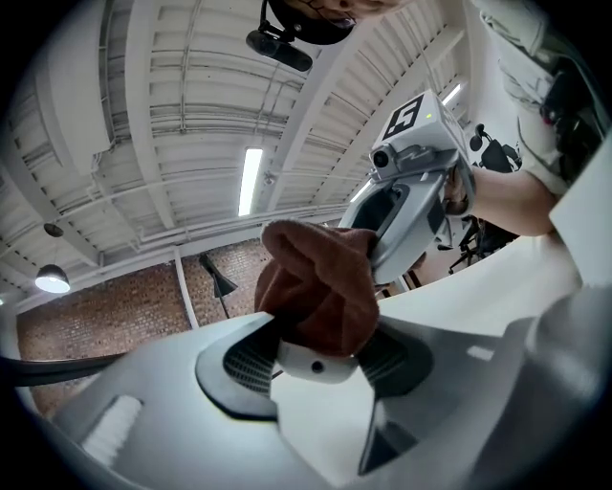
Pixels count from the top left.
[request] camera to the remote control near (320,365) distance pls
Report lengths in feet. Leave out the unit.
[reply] 0.2
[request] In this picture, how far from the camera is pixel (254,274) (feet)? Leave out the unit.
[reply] 8.9
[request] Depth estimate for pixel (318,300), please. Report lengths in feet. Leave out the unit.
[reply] 0.3
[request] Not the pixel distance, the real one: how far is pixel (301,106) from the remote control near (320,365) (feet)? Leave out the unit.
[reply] 7.5
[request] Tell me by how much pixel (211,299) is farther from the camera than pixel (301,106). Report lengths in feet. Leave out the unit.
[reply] 2.2
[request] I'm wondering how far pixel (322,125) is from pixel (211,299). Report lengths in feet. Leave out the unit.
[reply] 11.6
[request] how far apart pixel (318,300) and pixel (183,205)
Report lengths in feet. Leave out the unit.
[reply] 9.7
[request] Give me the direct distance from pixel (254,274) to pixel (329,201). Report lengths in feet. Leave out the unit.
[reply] 10.6
